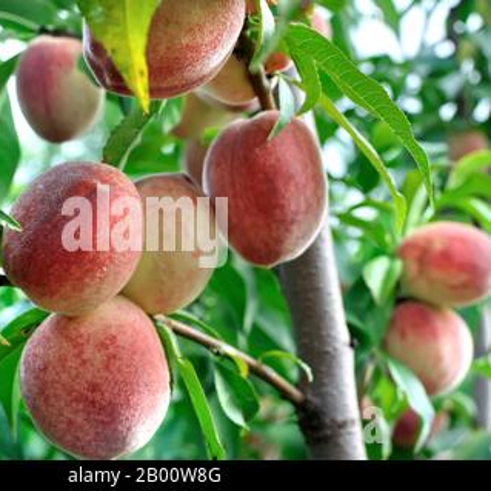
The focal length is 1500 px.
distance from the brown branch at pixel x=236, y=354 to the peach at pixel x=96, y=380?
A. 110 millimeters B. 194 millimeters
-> A
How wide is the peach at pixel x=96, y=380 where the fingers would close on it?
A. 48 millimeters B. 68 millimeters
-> B
